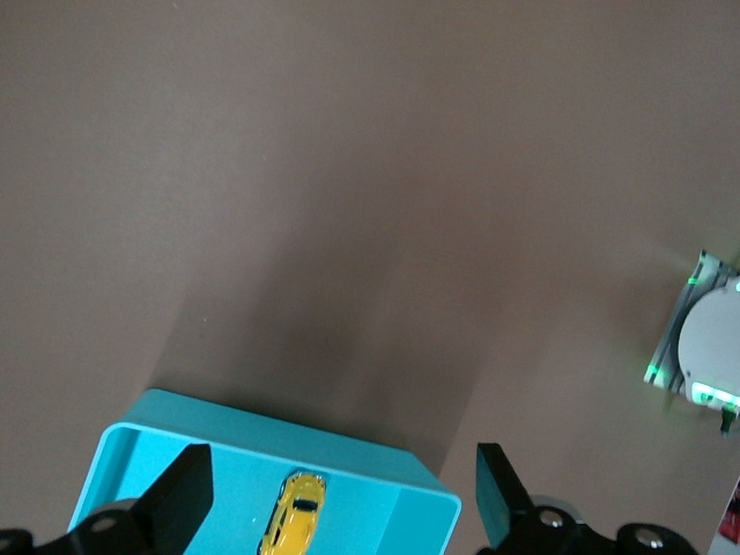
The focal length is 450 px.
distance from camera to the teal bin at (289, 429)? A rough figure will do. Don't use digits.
Forty-five centimetres
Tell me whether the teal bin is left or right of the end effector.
Left
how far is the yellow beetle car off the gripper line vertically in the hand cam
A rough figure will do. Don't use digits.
Down nineteen centimetres
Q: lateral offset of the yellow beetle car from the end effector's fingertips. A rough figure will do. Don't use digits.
Left seven centimetres
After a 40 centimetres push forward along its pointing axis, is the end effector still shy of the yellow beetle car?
No
